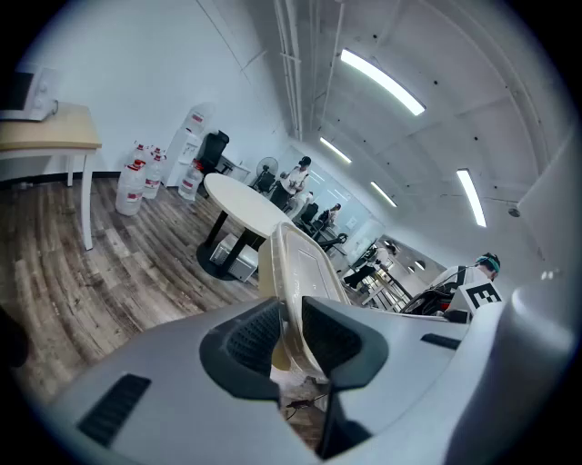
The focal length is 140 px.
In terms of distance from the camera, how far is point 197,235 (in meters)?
1.47

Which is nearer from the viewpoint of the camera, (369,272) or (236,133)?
(236,133)

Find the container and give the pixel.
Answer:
(300, 262)

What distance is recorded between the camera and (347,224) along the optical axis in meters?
5.34

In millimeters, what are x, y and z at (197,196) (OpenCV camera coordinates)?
(-1659, -615, 2107)

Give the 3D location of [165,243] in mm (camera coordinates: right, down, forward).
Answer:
(-1231, 118, 1067)

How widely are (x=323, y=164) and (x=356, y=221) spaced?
2.63 meters

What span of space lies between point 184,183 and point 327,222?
4.08 metres

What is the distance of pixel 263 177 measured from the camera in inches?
179.30

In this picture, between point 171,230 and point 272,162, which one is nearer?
point 171,230

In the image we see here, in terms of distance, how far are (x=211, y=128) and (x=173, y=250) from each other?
2.31m

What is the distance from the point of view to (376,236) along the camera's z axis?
5.31 m

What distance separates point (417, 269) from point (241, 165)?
6.33m

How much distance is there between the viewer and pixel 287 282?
0.383 feet

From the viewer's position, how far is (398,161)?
3.30 m

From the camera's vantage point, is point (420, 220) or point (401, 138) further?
point (420, 220)

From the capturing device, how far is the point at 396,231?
5021 mm

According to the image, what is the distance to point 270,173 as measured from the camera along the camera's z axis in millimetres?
4562
